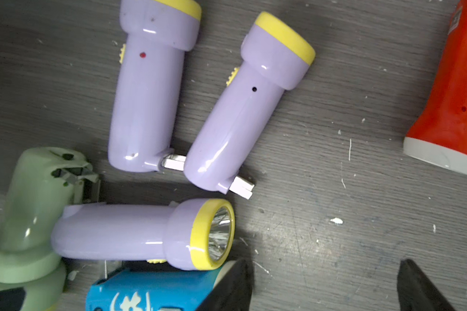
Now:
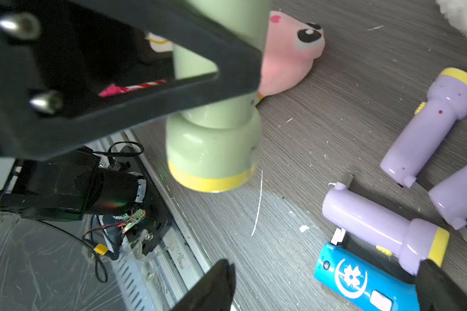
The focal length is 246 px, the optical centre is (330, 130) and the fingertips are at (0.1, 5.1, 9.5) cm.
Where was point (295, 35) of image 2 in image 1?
out of view
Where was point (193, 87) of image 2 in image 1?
out of view
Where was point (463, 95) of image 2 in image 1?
[161, 18]
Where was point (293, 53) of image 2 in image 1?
out of view
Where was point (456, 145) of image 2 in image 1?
[207, 84]
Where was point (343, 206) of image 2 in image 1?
[86, 235]
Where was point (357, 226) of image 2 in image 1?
[112, 250]
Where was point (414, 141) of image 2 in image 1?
[130, 111]
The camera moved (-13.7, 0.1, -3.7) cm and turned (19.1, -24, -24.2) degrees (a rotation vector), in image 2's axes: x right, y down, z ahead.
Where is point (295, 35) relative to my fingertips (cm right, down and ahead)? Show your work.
Same point in image 1: out of view, so can't triangulate
Estimated depth ≈ 29.9 cm
Right of the camera ≈ -4.2 cm
Down from the camera ≈ -10.7 cm
Offset = (right, down, depth) - fingertips = (-4.2, -10.7, 29.9) - (0.1, 5.1, 9.5) = (-4.3, -15.8, 20.4) cm
Between the fingers? no
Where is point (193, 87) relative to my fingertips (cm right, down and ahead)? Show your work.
Same point in image 1: out of view, so can't triangulate
Estimated depth ≈ 8.8 cm
Right of the camera = (x - centre x) * depth / focal length = (193 - 330) * 8.8 / 246 = -4.9 cm
Down from the camera = (y - centre y) * depth / focal length = (87 - 130) * 8.8 / 246 = -1.5 cm
Offset = (right, down, depth) - fingertips = (-4.9, -1.5, 8.8) - (0.1, 5.1, 9.5) = (-5.0, -6.6, -0.7) cm
Between the fingers? no
